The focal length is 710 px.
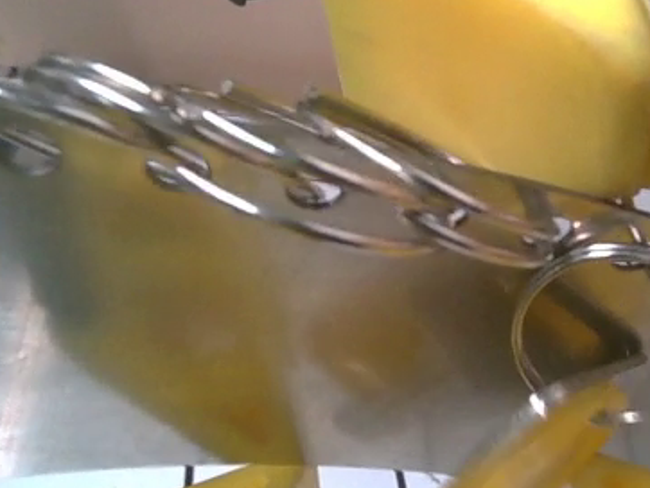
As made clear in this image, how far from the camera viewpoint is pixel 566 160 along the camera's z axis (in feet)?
0.180

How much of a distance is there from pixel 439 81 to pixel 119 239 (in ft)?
0.101

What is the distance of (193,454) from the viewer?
8.3cm

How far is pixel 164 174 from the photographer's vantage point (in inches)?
2.32

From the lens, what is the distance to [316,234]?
0.062m

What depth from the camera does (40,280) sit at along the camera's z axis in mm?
67

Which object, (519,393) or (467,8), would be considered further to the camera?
(519,393)

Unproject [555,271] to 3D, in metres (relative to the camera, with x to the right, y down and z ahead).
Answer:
(0.021, 0.003, 0.063)

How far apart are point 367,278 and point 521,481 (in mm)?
28

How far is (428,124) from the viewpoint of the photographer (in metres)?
0.066

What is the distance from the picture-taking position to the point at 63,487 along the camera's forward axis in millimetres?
337

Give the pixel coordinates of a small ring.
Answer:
(616, 253)

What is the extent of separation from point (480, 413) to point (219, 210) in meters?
0.036

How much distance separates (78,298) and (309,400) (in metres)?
0.025

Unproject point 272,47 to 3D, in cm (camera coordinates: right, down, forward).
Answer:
(-4.7, -17.8, 65.0)

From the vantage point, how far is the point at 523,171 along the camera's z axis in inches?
2.35

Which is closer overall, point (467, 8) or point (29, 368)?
point (467, 8)
